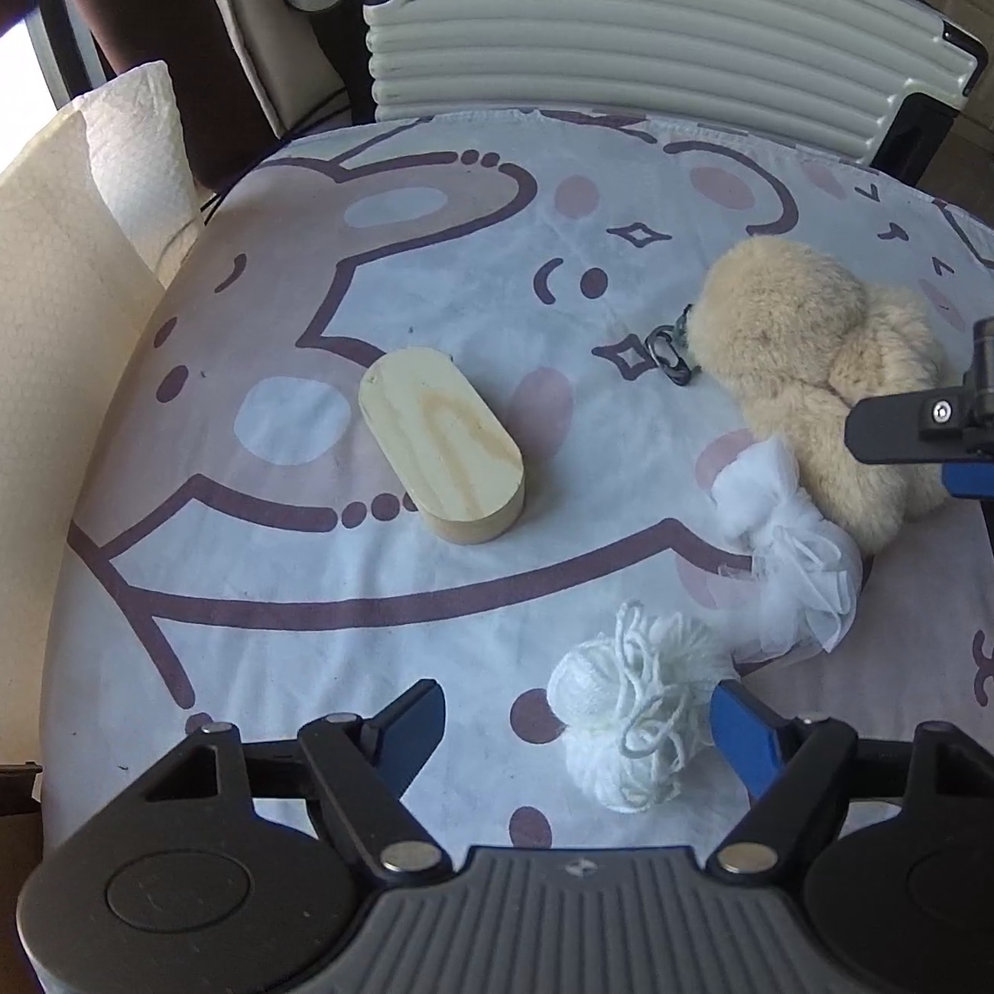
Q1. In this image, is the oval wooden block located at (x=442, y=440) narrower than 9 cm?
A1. yep

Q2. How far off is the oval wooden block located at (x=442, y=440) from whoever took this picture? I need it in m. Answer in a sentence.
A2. Looking through the camera, the oval wooden block located at (x=442, y=440) is about 0.217 m away.

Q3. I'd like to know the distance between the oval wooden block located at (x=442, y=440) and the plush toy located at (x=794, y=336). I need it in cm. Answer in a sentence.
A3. The plush toy located at (x=794, y=336) lies at a distance from the oval wooden block located at (x=442, y=440) of about 14.5 cm.

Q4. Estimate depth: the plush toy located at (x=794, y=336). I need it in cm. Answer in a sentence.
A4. Looking through the camera, the plush toy located at (x=794, y=336) is about 20.3 cm away.

